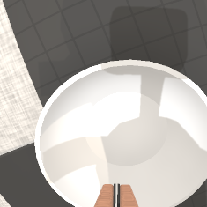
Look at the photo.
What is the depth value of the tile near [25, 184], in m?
Estimated at 0.191m.
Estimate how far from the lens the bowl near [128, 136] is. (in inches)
I'd estimate 6.7in.
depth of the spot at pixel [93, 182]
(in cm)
The depth is 17.0cm.
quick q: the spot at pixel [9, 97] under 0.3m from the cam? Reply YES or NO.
YES
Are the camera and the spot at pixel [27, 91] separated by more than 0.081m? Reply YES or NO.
YES
